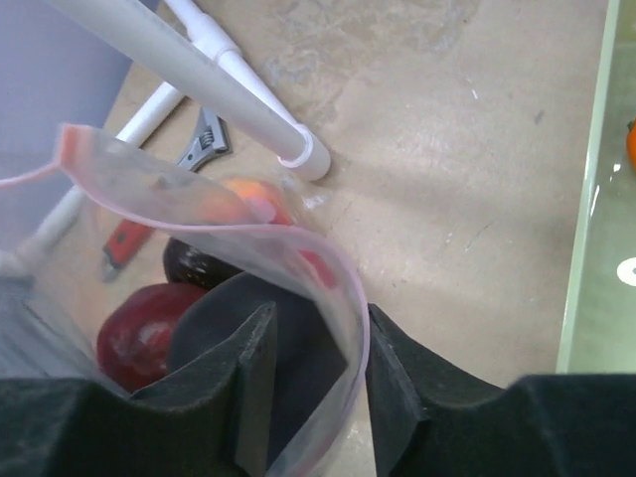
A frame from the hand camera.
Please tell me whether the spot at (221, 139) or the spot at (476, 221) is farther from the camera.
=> spot at (221, 139)
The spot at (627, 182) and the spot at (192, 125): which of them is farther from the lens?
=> spot at (192, 125)
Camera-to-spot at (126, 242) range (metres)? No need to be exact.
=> 0.46
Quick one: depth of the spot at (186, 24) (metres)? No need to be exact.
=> 0.47
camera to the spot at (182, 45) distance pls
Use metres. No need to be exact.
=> 0.23
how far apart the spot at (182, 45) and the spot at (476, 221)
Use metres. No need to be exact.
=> 0.23
